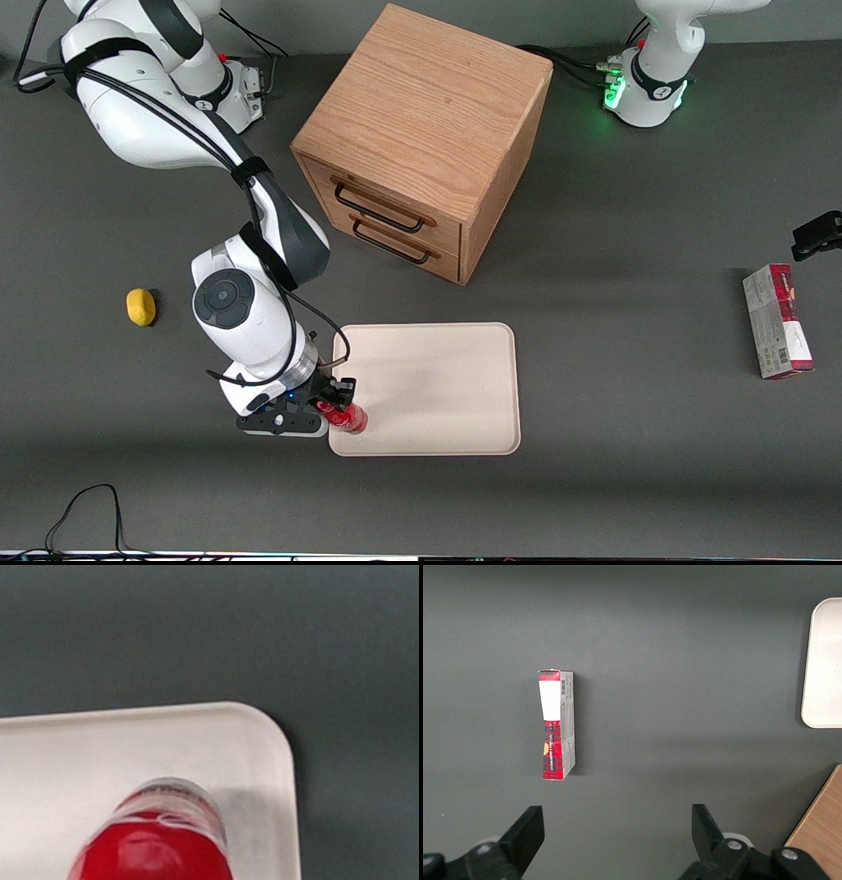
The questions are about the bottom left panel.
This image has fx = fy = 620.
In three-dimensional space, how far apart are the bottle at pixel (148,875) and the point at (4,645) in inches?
9.7 inches

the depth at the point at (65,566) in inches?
14.1 inches from the camera.

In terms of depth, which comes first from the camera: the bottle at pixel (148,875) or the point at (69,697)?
The bottle at pixel (148,875) sits closer.

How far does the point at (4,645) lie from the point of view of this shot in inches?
Approximately 14.1 inches.

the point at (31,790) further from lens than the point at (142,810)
Yes.

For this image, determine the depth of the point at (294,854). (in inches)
Its depth is about 13.1 inches.

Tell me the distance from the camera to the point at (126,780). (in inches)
Around 13.6 inches.

